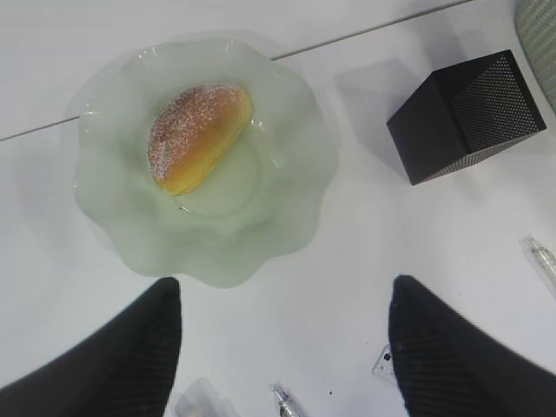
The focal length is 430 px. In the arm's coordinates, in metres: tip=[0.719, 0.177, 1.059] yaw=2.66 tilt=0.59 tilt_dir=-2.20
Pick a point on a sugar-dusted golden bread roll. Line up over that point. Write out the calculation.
Sugar-dusted golden bread roll: pixel (200, 125)
Where the gripper would land: (250, 292)
Error right in the image ≈ -0.049 m
Error up in the image ≈ 0.136 m
Image right, in the arm's axes = (cos(yaw), sin(yaw)) = (cos(2.66), sin(2.66)) = (-0.886, 0.463)
Image up, in the arm's axes = (-sin(yaw), cos(yaw)) = (-0.463, -0.886)
Move = error right · image right + error up · image up = -0.049 · (-0.886, 0.463) + 0.136 · (-0.463, -0.886) = (-0.020, -0.143) m
Goal = tip + move = (0.719, 0.177) + (-0.020, -0.143) = (0.699, 0.034) m
Length of the move = √((-0.020)² + (-0.143)²) = 0.144 m
Lined up before moving (within 0.02 m)? 0.144 ≥ 0.02, so no
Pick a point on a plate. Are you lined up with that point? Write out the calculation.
Plate: pixel (254, 210)
Where the gripper would land: (250, 292)
Error right in the image ≈ 0.001 m
Error up in the image ≈ 0.076 m
Image right, in the arm's axes = (cos(yaw), sin(yaw)) = (cos(2.66), sin(2.66)) = (-0.886, 0.463)
Image up, in the arm's axes = (-sin(yaw), cos(yaw)) = (-0.463, -0.886)
Move = error right · image right + error up · image up = 0.001 · (-0.886, 0.463) + 0.076 · (-0.463, -0.886) = (-0.036, -0.067) m
Goal = tip + move = (0.719, 0.177) + (-0.036, -0.067) = (0.683, 0.110) m
Length of the move = √((-0.036)² + (-0.067)²) = 0.076 m
Lined up (within 0.02 m)? 0.076 ≥ 0.02, so no
